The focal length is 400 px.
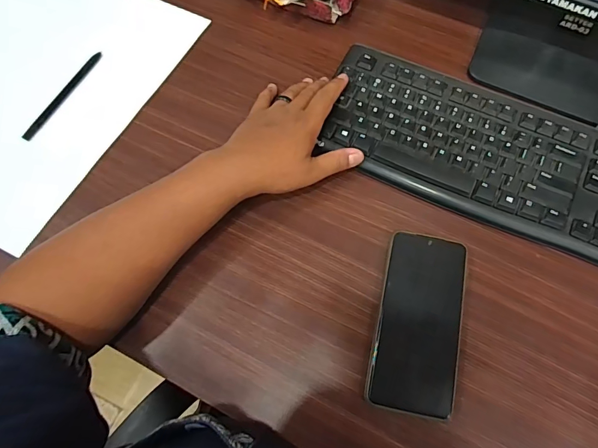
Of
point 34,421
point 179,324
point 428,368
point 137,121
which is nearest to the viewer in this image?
point 34,421

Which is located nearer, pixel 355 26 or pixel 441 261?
pixel 441 261

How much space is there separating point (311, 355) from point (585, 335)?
0.26 m

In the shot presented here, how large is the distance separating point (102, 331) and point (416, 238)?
29.8 cm

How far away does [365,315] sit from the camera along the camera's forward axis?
0.37 meters

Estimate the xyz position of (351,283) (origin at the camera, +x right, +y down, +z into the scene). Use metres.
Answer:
(0.053, 0.059, 0.388)

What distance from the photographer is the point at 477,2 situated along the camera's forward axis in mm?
507

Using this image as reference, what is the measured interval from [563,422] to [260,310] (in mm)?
291

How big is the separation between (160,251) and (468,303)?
291 millimetres

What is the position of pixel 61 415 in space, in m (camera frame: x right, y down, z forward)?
(-0.158, 0.129, 0.283)

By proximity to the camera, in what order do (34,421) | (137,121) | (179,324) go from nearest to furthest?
(34,421), (179,324), (137,121)

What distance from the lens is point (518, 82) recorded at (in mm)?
451

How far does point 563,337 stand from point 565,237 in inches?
3.80

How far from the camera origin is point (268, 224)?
0.42 m

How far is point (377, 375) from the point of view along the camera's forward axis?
1.142 ft

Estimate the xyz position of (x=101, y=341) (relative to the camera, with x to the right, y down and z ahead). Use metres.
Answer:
(-0.173, 0.104, 0.369)

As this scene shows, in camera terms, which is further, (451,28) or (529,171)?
(451,28)

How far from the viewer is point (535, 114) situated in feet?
1.35

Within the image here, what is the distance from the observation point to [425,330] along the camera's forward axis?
35.4cm

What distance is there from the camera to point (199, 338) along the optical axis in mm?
387

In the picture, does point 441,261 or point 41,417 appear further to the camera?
point 441,261

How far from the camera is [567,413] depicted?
0.33 meters

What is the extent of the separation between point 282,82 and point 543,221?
0.33m
